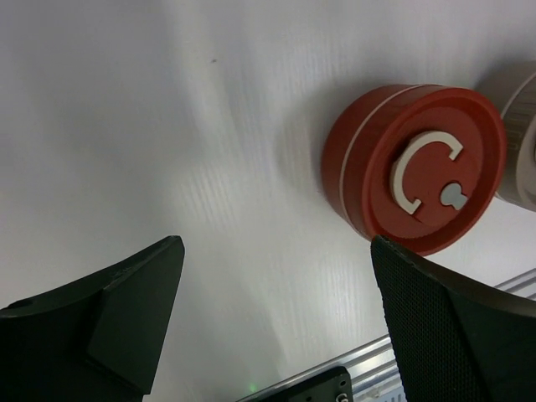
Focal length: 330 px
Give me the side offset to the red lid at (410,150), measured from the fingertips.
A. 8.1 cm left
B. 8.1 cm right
B
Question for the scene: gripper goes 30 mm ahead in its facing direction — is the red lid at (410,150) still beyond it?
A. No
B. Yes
B
